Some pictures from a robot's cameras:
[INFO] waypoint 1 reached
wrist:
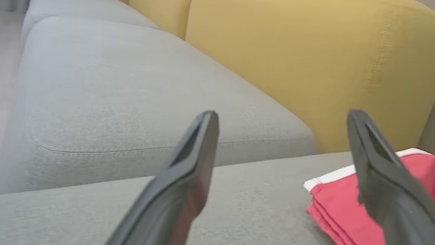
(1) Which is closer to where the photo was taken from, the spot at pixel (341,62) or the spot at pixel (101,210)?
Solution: The spot at pixel (101,210).
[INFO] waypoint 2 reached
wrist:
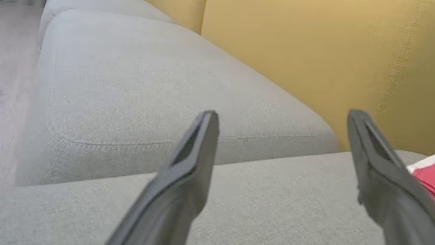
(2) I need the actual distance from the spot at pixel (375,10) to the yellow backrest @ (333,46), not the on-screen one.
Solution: Roughly 131 millimetres.
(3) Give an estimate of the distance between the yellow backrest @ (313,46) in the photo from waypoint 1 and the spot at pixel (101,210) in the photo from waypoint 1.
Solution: Roughly 635 millimetres.
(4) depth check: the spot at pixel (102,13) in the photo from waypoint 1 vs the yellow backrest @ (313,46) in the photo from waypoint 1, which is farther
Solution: The spot at pixel (102,13) in the photo from waypoint 1.
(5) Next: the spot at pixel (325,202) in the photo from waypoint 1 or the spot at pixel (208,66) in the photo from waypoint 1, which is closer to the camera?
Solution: The spot at pixel (325,202) in the photo from waypoint 1.
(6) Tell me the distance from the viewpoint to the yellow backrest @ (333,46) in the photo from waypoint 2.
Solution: Roughly 756 millimetres.
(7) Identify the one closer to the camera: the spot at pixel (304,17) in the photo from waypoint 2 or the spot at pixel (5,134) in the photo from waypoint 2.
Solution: The spot at pixel (304,17) in the photo from waypoint 2.
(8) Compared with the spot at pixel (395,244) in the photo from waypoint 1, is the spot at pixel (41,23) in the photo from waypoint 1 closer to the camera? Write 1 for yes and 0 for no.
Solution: 0
